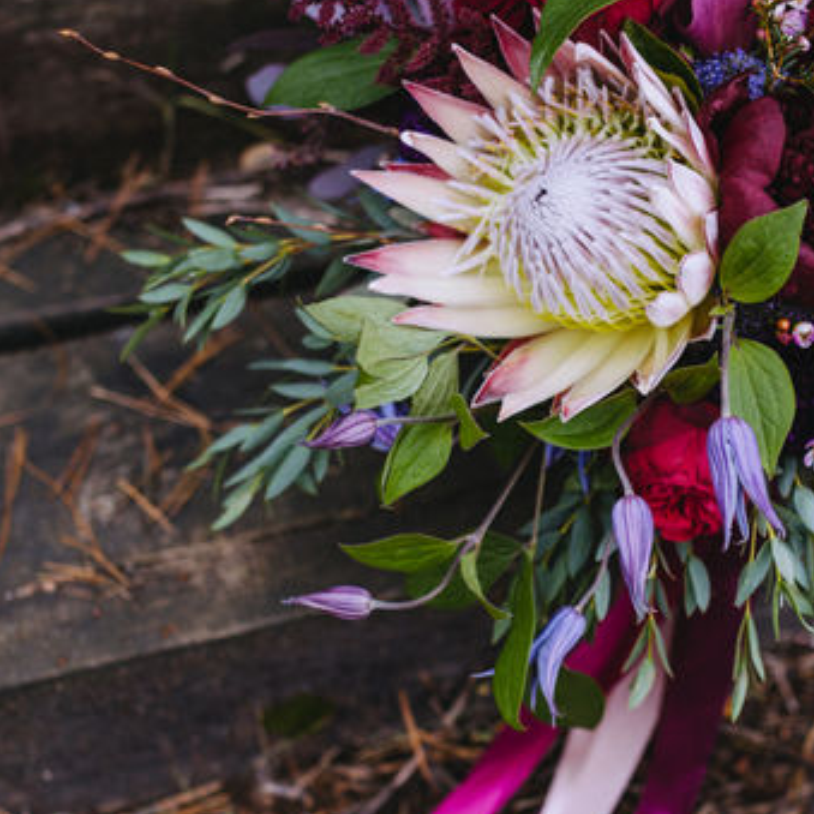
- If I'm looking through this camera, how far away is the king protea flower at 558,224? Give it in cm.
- 64.0 centimeters.
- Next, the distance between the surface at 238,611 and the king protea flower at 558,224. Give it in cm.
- 29.7 centimeters.
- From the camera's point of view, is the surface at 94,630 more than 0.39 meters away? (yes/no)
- Yes.
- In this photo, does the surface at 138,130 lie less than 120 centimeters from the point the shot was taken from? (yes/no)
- Yes.
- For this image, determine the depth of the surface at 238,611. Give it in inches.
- 33.6 inches.
